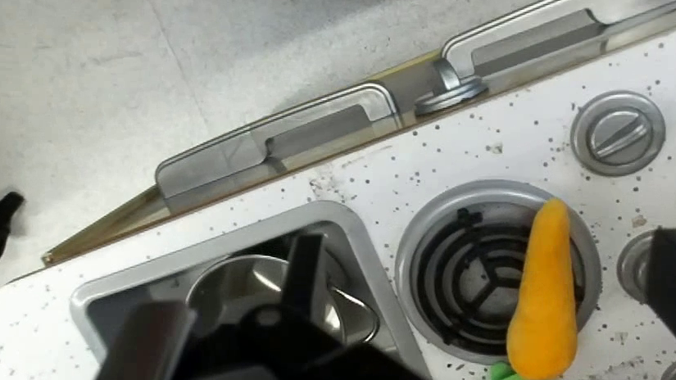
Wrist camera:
From the camera's point of view, is point x=173, y=112 more than 1500 mm away? Format: JSON
Answer:
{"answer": false}
Quick one: depth of point x=142, y=20? In millimetres, please. Format: JSON
Answer:
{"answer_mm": 1016}
Tell me how far into the scene the stove at x=631, y=198 sits, measured from the camera. In millimetres, please. Format: JSON
Answer:
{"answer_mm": 369}
Which lies at the greater depth: point x=427, y=244 or point x=239, y=24? Format: JSON
Answer:
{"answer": "point x=239, y=24"}
